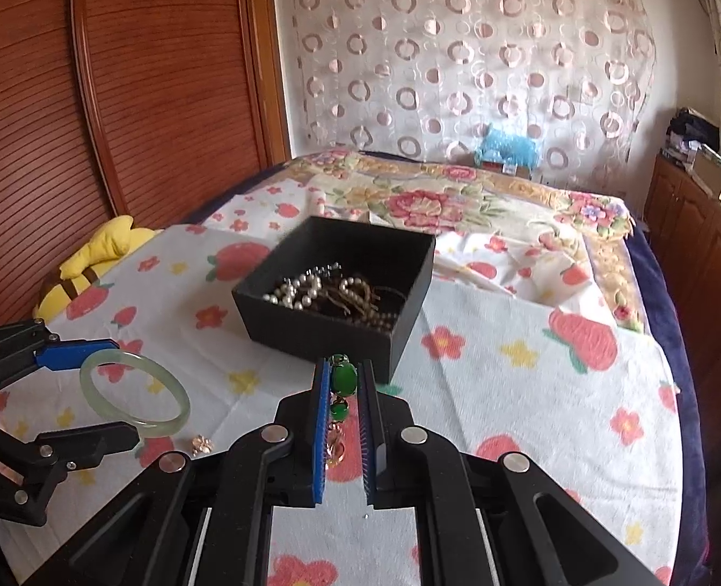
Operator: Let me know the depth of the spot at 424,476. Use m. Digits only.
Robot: 0.068
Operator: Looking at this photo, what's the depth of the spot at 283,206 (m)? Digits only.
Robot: 1.022
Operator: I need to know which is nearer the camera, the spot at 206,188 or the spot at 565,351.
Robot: spot at 565,351
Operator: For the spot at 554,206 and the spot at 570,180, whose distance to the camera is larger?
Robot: spot at 570,180
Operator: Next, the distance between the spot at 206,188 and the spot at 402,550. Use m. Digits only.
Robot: 1.224
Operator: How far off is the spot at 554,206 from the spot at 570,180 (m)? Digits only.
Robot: 0.858
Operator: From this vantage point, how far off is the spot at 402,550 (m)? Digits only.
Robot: 0.145
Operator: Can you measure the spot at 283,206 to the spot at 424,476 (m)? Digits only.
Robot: 1.039
